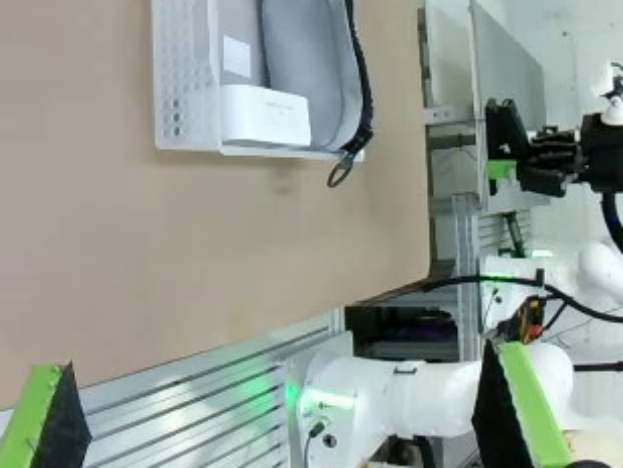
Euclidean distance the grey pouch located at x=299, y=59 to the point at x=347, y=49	5.2 cm
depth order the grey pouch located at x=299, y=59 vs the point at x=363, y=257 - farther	the point at x=363, y=257
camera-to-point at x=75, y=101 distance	52.7 cm
